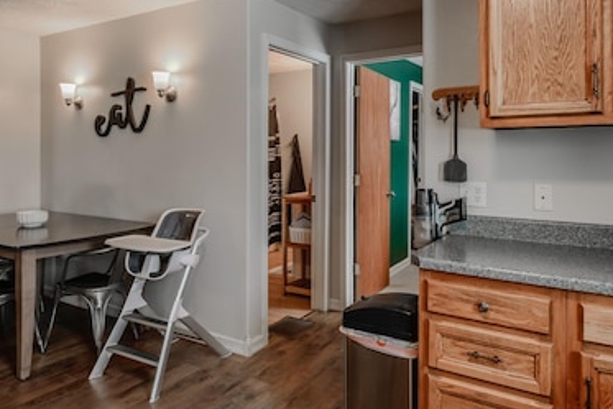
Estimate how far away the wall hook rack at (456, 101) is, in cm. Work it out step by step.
Endpoints: (432, 99), (479, 99)
Physical span ≈ 22.3 cm
Span in the image = 479 - 432 = 47 px
Focal length ≈ 510 px
Distance = focal length · physical span / span in the image = 510 · 22.3 / 47 = 242.0 cm
